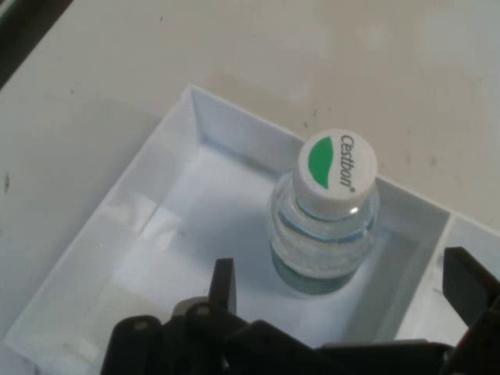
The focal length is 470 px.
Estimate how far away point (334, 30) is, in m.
0.448
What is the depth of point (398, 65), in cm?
43.1
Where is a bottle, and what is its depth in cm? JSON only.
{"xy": [323, 203], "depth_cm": 19.0}
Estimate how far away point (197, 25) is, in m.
0.454
